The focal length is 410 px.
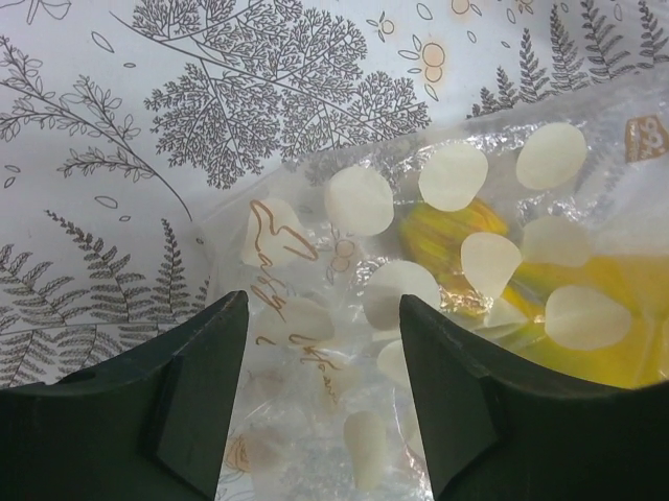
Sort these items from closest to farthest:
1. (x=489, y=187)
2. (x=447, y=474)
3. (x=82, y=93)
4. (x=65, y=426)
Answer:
(x=65, y=426) < (x=447, y=474) < (x=82, y=93) < (x=489, y=187)

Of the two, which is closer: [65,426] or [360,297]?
[65,426]

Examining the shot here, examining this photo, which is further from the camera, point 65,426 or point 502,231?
point 502,231

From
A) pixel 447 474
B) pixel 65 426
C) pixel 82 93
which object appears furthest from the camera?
pixel 82 93

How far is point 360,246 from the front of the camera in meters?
0.17

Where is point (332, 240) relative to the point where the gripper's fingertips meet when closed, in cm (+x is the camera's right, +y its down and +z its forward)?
(0.4, -2.4, 1.6)

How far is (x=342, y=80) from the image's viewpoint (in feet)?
0.58

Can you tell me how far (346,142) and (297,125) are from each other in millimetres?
23

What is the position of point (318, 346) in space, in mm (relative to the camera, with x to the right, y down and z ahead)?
(-3, 39, 175)

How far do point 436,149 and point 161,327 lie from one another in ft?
0.48

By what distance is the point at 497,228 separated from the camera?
0.17 metres

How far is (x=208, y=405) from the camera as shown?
103 mm

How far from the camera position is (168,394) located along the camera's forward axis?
7.8 cm

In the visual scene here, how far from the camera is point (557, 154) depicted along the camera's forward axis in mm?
183

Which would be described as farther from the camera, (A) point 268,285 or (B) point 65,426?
(A) point 268,285

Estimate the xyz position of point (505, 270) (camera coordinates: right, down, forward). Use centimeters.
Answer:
(7.2, 0.7, 16.5)

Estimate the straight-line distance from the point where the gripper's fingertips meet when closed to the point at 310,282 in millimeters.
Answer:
19

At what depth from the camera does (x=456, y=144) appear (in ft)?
0.60

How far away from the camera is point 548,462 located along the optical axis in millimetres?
56

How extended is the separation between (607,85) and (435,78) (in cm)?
9.8

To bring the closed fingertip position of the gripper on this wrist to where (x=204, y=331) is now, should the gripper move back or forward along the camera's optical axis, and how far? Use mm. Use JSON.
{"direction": "back", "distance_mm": 47}

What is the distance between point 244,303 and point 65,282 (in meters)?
0.08

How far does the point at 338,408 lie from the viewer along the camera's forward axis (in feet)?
0.63

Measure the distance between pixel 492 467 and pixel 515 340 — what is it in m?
0.10

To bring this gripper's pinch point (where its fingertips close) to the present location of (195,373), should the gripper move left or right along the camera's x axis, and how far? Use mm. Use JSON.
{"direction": "left", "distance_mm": 28}

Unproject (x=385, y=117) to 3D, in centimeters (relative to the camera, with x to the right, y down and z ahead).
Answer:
(2.7, -6.2, 18.5)

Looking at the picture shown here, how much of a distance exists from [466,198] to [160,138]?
0.420 feet
